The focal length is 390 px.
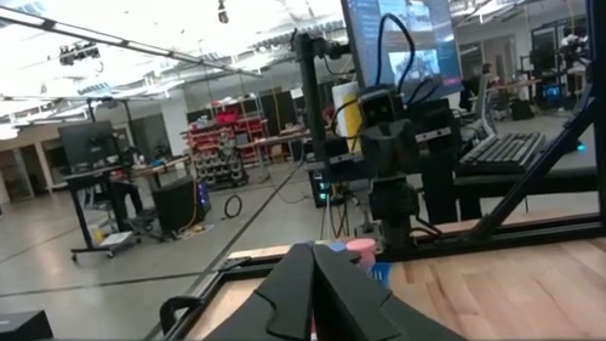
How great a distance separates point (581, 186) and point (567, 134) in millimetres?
235

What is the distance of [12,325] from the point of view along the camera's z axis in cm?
205.1

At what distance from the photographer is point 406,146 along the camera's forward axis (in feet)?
1.791

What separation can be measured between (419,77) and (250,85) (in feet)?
13.040

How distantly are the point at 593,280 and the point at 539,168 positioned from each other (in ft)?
0.673

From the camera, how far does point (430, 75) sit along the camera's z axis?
1.218m

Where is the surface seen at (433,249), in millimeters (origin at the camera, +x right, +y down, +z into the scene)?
(231, 142, 713)

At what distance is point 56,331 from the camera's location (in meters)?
2.168

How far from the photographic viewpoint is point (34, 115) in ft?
15.047

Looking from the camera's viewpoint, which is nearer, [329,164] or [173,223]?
[329,164]

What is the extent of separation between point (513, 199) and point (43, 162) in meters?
5.599

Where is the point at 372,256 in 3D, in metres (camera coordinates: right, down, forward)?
(0.101, 0.127, 0.579)

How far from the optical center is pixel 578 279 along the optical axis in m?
0.554

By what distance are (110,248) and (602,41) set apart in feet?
11.603

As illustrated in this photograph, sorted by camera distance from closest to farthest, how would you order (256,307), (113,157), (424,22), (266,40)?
(256,307), (424,22), (113,157), (266,40)

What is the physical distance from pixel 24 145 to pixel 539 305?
5.809 metres

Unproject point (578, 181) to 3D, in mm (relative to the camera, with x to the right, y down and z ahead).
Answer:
(556, 23, 831)

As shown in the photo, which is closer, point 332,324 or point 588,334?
point 332,324

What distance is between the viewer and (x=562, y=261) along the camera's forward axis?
61.1 cm

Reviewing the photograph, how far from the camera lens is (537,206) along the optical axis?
2.750ft

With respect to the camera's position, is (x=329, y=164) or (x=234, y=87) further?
(x=234, y=87)

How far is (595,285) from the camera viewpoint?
1.754 ft

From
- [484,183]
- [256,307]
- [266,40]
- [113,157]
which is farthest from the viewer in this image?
[266,40]
